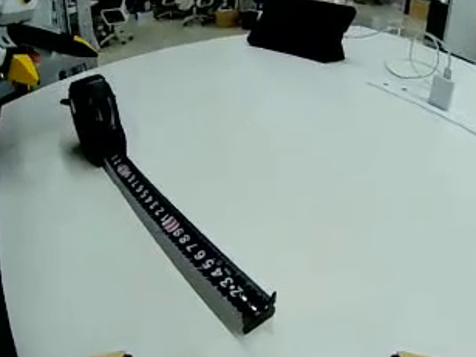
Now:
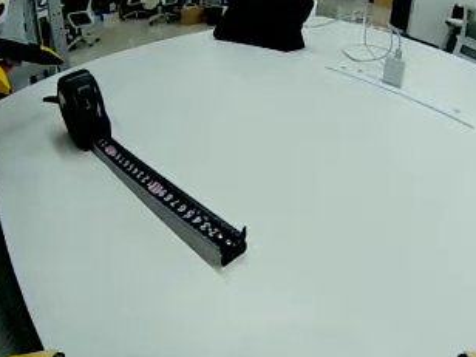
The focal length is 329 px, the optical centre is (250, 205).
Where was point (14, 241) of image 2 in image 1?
[11, 271]
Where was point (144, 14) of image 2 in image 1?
[178, 15]
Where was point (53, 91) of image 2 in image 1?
[66, 97]
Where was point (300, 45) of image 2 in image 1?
[340, 57]
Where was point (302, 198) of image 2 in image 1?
[342, 248]
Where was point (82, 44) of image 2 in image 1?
[115, 41]
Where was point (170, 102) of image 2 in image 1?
[197, 116]
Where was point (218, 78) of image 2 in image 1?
[251, 89]
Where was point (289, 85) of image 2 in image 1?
[329, 103]
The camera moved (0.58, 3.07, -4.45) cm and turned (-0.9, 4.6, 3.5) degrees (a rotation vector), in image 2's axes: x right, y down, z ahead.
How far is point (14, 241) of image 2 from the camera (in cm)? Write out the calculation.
In image 1: (11, 271)
Lens distortion: too large to triangulate
Depth ≈ 24.4 cm
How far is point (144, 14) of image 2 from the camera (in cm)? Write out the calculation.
In image 1: (178, 15)
Lens distortion: too large to triangulate
Depth ≈ 425.1 cm
